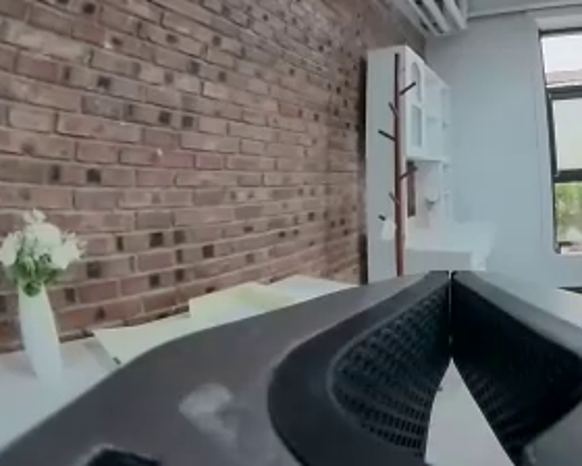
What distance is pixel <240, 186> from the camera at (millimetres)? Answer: Depth: 1220 millimetres.
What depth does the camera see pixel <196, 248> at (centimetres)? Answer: The camera is 111.9 centimetres from pixel <196, 248>.
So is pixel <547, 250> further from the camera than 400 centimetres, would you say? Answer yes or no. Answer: No.
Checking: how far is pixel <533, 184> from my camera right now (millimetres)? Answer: 2052 millimetres or so.
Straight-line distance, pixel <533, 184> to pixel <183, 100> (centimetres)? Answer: Close to 250.5 centimetres.
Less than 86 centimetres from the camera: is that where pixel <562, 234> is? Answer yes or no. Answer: No.
